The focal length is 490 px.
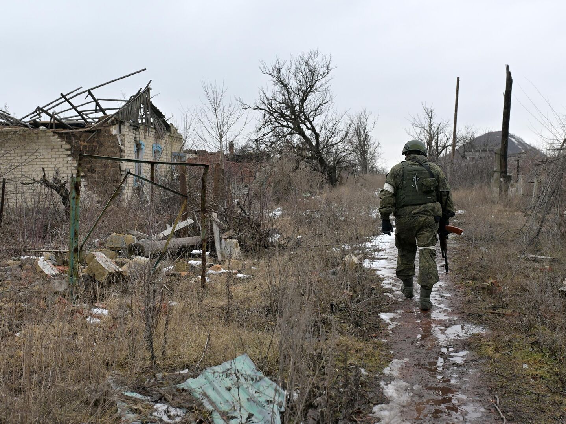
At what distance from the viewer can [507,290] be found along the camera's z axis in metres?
5.46

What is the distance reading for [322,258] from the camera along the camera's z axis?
263 inches

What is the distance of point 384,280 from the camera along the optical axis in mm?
6502

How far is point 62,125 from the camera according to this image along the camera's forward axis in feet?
49.3

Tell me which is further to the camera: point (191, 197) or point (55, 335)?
point (191, 197)

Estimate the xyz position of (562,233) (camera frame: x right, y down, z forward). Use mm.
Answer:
(4499, 338, 7833)

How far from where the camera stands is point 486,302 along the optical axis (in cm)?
531

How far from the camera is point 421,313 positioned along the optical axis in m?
5.00

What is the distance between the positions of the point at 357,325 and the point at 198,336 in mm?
1511

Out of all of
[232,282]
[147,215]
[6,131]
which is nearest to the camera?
[232,282]

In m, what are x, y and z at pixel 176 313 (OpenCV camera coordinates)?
(-0.92, 0.88, 4.25)

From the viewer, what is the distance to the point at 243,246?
8581 mm

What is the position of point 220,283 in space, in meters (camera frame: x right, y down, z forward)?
(-0.77, 0.88, 6.06)

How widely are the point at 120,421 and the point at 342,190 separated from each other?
14037 millimetres

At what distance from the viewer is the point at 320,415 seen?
2701 millimetres

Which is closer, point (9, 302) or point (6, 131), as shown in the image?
point (9, 302)

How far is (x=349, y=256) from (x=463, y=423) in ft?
11.7

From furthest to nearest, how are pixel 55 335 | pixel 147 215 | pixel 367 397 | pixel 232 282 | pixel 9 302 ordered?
pixel 147 215, pixel 232 282, pixel 9 302, pixel 55 335, pixel 367 397

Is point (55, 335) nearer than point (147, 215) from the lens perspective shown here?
Yes

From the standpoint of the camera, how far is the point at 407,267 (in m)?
5.49

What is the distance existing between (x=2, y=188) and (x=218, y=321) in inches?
292

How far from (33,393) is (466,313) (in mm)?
3951

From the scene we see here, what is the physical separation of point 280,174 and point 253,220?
4134mm
